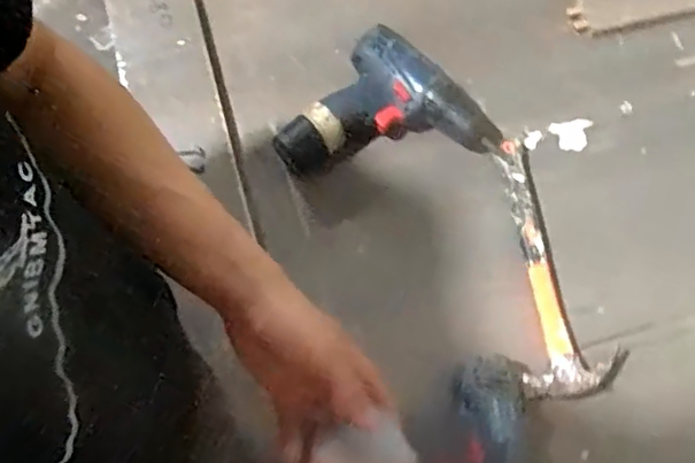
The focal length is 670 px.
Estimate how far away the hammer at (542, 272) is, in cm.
66.2
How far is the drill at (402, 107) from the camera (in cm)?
70.3
